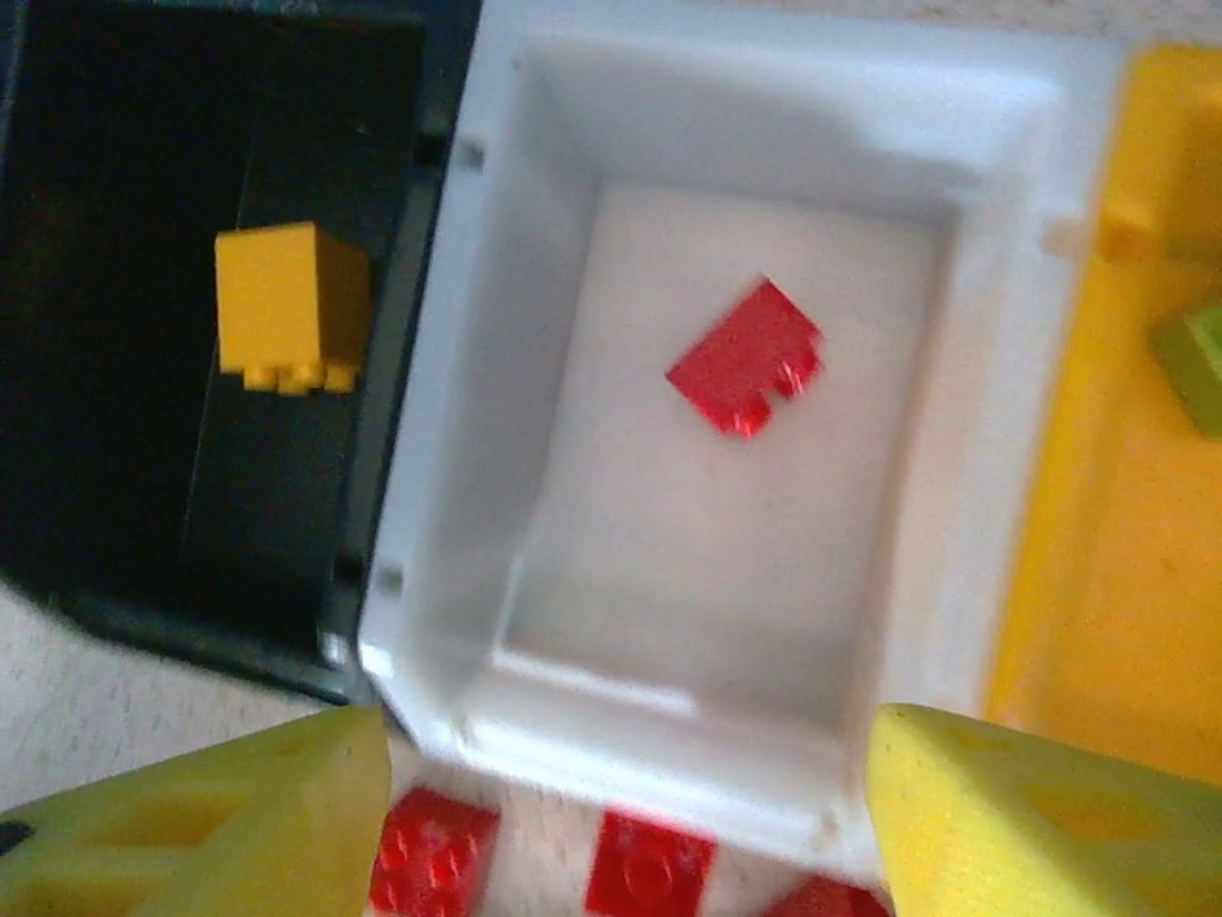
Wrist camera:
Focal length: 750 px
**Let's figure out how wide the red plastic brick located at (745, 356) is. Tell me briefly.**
Looks like 3.2 cm.

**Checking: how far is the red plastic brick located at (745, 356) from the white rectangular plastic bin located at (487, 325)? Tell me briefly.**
Roughly 5.8 cm in a straight line.

